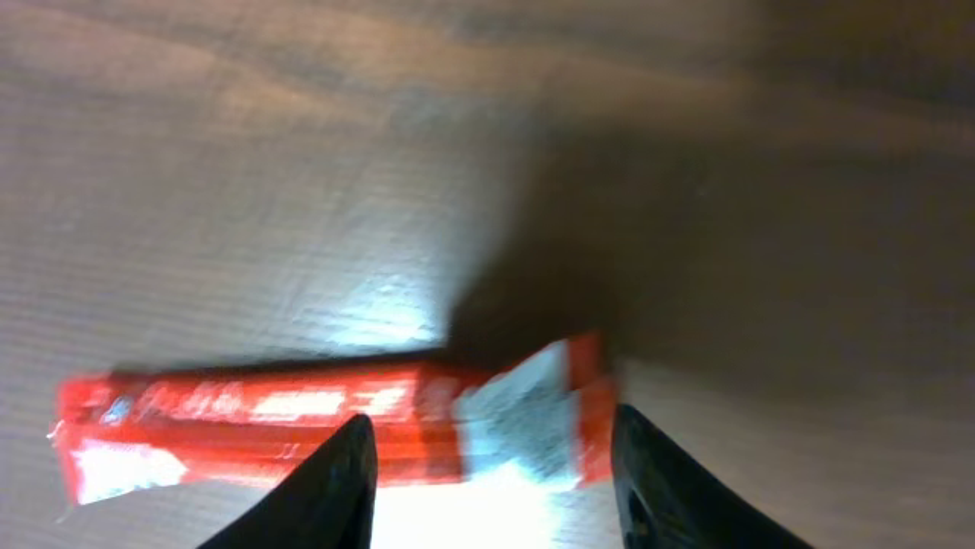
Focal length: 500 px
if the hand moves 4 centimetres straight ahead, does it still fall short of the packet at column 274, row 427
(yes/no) no
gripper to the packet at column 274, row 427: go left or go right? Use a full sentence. To bring the tool in line with the packet at column 274, row 427, nudge it left.
